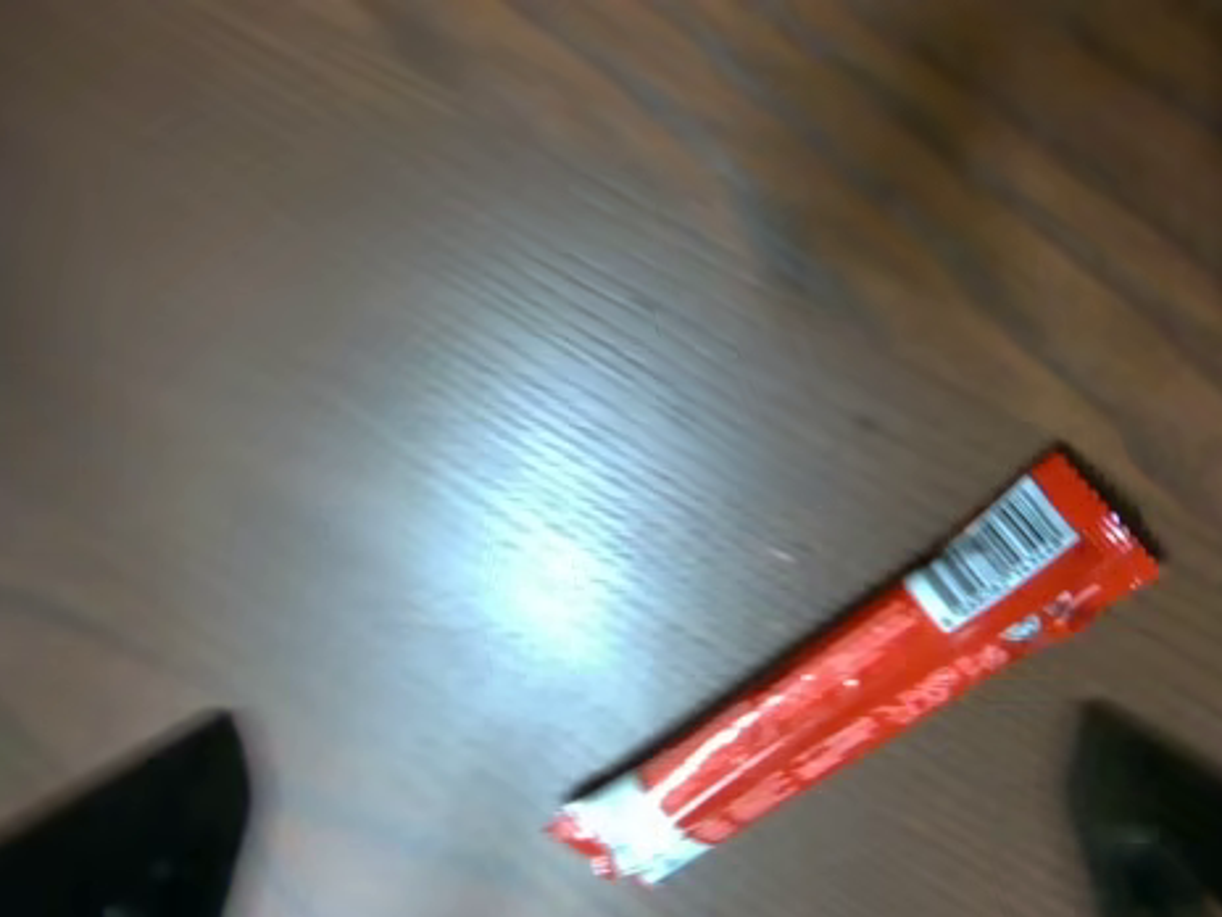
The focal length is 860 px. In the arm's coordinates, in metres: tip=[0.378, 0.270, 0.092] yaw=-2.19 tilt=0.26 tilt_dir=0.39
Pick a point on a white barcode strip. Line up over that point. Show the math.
White barcode strip: pixel (1017, 536)
Spot straight below the gripper: (747, 498)
Gap right in the image ≈ 0.057 m
Gap up in the image ≈ -0.002 m
Image right, in the arm's axes = (cos(yaw), sin(yaw)) = (cos(-2.19), sin(-2.19)) = (-0.580, -0.814)
Image up, in the arm's axes = (-sin(yaw), cos(yaw)) = (0.814, -0.580)
Move = gap right × image right + gap up × image up = 0.057 × (-0.580, -0.814) + (-0.002) × (0.814, -0.580) = (-0.035, -0.045) m
Target = tip + move = (0.378, 0.270) + (-0.035, -0.045) = (0.343, 0.225) m
Length of the move = √((-0.035)² + (-0.045)²) = 0.057 m
Lined up to begin with (within 0.02 m)? 0.057 ≥ 0.02, so no
